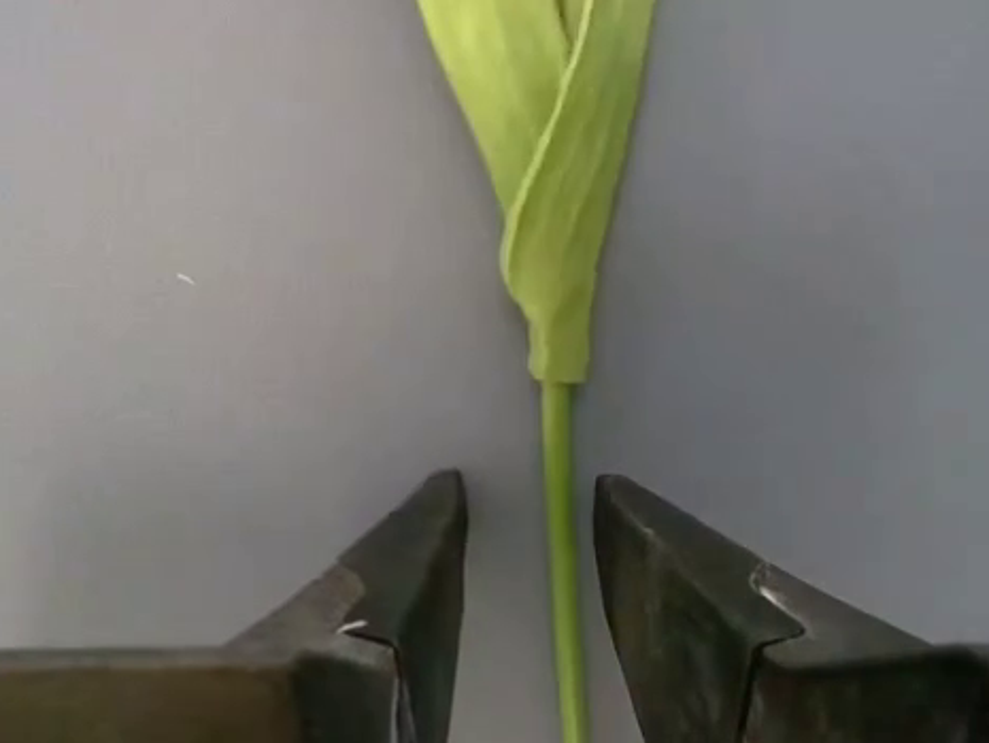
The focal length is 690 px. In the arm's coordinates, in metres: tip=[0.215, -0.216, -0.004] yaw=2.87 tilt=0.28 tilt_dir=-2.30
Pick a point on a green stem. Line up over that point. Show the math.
Green stem: at (558, 486)
Where the gripper would land: (528, 509)
Error right in the image ≈ 0.005 m
Error up in the image ≈ 0.004 m
Image right, in the arm's axes = (cos(yaw), sin(yaw)) = (cos(2.87), sin(2.87)) = (-0.963, 0.268)
Image up, in the arm's axes = (-sin(yaw), cos(yaw)) = (-0.268, -0.963)
Move = error right × image right + error up × image up = 0.005 × (-0.963, 0.268) + 0.004 × (-0.268, -0.963) = (-0.006, -0.003) m
Goal = tip + move = (0.215, -0.216) + (-0.006, -0.003) = (0.209, -0.219) m
Length of the move = √((-0.006)² + (-0.003)²) = 0.007 m
Already lined up (within 0.02 m)? 0.007 < 0.02, so yes
